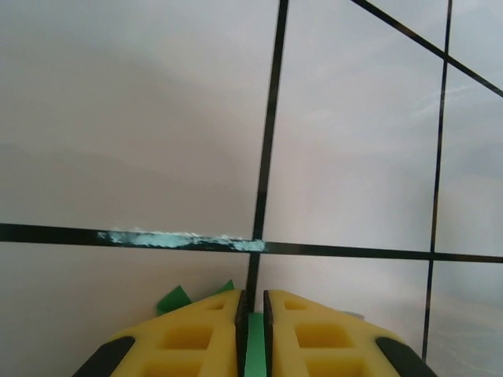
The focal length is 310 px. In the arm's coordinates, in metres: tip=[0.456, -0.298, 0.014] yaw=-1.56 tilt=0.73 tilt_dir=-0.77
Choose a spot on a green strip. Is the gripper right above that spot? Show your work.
Green strip: at (253, 345)
Going straight down, the gripper lands at: (247, 299)
Offset right in the picture ≈ 0.003 m
Offset up in the picture ≈ -0.016 m
Picture right, in the arm's axes = (cos(yaw), sin(yaw)) = (cos(-1.56), sin(-1.56)) = (0.011, -1.000)
Picture up, in the arm's axes = (-sin(yaw), cos(yaw)) = (1.000, 0.011)
Move = offset right * picture right + offset up * picture up = 0.003 * (0.011, -1.000) + (-0.016) * (1.000, 0.011) = (-0.016, -0.003) m
Goal = tip + move = (0.456, -0.298) + (-0.016, -0.003) = (0.440, -0.301) m
Length of the move = sqrt((-0.016)^2 + (-0.003)^2) = 0.016 m
Lined up (within 0.02 m)? 0.016 < 0.02, so yes
